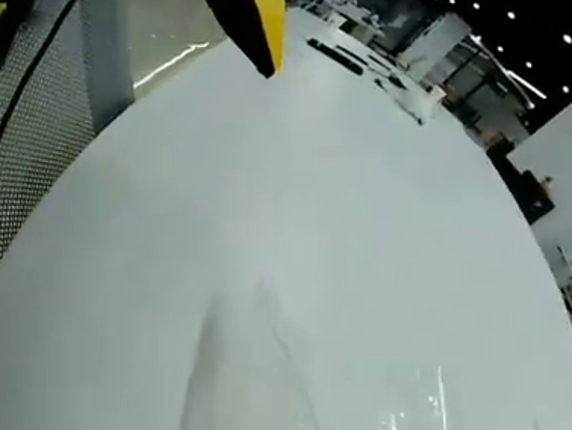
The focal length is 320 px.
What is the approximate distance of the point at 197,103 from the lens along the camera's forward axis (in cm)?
31.0

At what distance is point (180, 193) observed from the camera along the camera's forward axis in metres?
0.222

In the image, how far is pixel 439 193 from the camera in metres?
0.526

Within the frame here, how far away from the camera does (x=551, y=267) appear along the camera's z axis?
1.814m

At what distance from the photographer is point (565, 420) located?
31.9cm

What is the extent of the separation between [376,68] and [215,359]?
1091 mm

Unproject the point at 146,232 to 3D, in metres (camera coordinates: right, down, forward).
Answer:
(-0.088, 0.007, 0.187)

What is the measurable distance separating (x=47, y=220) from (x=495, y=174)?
150.6 centimetres

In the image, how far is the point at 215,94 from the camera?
1.113 feet

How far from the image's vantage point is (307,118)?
0.413m

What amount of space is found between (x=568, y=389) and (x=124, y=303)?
2.581ft

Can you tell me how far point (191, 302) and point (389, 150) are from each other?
43.4 cm

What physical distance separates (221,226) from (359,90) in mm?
583

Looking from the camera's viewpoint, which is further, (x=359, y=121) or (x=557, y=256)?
(x=557, y=256)

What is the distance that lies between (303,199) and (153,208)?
0.447 feet

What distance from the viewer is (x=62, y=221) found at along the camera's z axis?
16.1 cm

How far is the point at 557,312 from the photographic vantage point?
0.630 m

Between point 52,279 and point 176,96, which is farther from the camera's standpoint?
point 176,96

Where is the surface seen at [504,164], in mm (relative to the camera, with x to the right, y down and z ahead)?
(1753, -523, 2178)

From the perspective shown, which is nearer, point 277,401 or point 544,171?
point 277,401

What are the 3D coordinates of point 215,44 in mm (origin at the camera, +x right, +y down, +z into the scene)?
(-113, -273, 444)

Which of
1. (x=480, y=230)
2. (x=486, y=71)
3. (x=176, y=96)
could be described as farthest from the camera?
(x=486, y=71)

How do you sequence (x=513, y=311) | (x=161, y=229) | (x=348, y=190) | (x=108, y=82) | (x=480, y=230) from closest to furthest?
(x=161, y=229), (x=108, y=82), (x=348, y=190), (x=513, y=311), (x=480, y=230)
